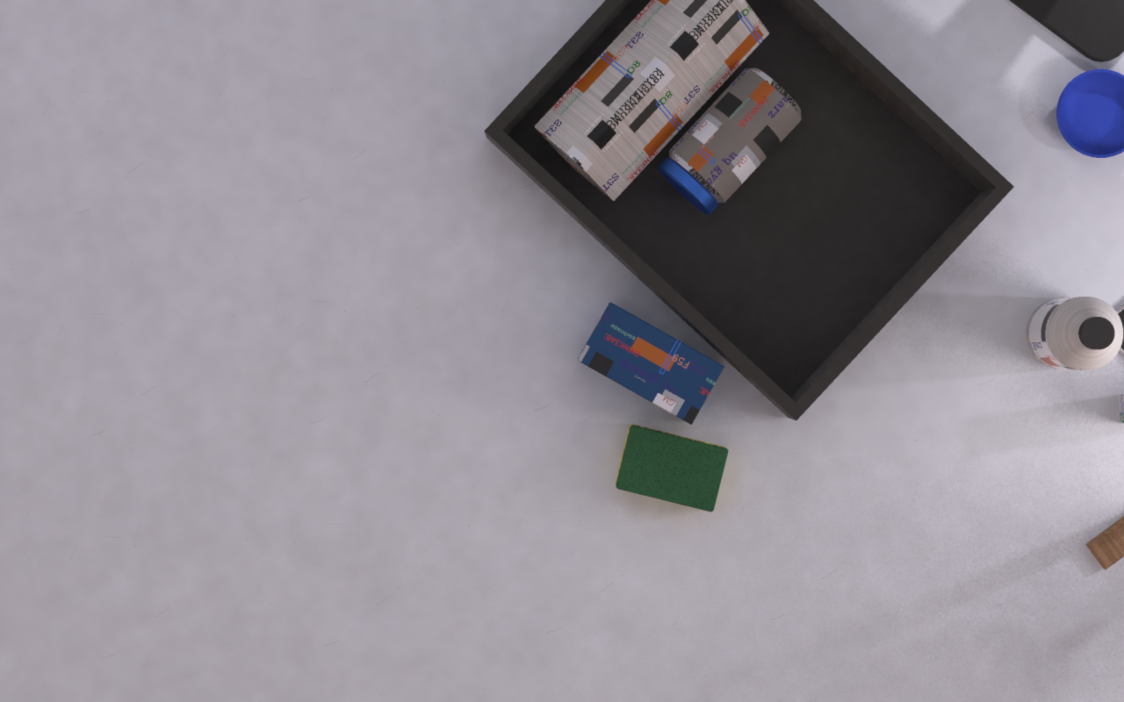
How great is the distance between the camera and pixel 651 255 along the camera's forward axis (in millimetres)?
2132

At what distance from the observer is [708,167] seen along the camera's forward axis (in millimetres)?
2059

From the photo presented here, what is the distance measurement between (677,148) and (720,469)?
1.012ft

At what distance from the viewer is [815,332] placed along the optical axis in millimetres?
2132

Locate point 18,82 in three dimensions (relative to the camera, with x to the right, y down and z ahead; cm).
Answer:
(-52.8, -26.2, 213.4)

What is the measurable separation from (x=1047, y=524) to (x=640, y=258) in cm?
47.9

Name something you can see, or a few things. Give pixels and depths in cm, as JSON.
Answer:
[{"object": "sponge", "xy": [671, 468], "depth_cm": 210.1}, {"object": "bowl", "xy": [1093, 113], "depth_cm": 212.9}]

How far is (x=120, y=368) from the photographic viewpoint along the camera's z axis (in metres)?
2.135

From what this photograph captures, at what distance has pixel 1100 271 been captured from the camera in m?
2.134

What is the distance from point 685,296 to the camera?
2.132m

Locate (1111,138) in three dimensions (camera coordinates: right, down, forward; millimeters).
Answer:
(533, -206, 2129)

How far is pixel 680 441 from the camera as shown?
210.1 cm

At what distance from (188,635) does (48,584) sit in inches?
5.69

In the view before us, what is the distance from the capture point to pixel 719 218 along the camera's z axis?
2.131 metres

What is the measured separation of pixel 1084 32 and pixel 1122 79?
0.059m
